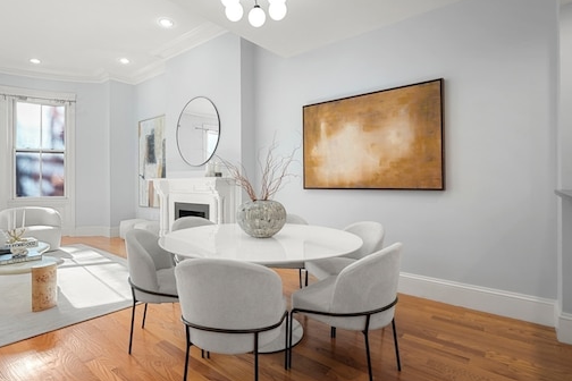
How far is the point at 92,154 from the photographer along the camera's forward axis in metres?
5.89

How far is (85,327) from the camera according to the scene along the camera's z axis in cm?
226

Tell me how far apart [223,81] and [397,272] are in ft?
10.8

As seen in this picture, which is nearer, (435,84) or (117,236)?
(435,84)

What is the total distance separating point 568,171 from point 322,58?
2338mm

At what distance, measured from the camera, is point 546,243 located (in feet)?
8.03

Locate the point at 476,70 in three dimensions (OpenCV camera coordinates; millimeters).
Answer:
(1516, -969, 2656)

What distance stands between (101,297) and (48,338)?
0.74 meters

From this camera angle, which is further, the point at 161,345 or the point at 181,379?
the point at 161,345

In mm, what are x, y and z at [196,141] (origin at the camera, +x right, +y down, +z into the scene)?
(-1234, -681, 4257)

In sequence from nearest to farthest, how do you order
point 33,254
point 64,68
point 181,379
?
point 181,379, point 33,254, point 64,68

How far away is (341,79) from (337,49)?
33 cm

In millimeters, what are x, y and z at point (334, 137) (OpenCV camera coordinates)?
(491, -558, 3366)

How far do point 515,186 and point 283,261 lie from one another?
6.88 ft

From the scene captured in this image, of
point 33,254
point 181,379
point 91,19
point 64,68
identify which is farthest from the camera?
point 64,68

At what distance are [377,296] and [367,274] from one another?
13 cm

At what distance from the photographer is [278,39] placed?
10.7ft

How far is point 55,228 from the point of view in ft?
14.5

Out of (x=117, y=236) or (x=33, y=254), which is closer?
(x=33, y=254)

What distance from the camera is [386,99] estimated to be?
3.02m

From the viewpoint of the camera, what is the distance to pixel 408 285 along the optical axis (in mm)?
3027

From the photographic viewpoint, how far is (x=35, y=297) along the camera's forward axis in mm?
2461

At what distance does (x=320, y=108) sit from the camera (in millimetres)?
3462
